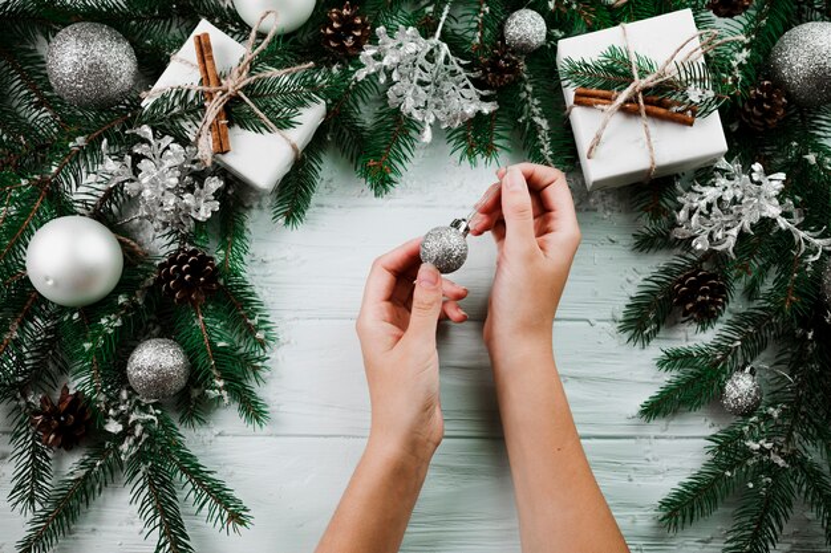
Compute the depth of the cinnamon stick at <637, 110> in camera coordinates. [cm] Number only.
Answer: 94.3
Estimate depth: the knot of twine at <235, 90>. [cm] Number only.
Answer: 93.1
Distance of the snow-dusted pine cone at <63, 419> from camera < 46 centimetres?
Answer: no
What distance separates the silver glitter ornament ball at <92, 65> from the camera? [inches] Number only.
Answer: 36.5
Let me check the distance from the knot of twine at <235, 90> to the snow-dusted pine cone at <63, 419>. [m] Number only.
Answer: 0.303
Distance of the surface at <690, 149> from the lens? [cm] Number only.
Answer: 94.3
